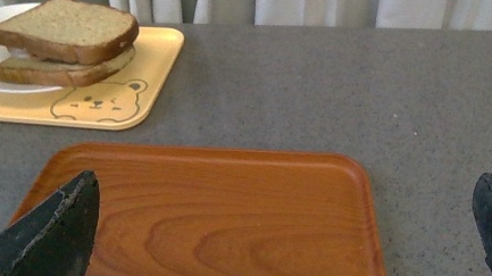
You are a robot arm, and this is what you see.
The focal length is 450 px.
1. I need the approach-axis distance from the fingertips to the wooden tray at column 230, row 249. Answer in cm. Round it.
Still 17 cm.
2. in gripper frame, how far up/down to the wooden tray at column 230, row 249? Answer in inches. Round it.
The gripper should go 9 in down.
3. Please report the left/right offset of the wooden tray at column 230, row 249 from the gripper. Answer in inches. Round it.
It's 1 in left.
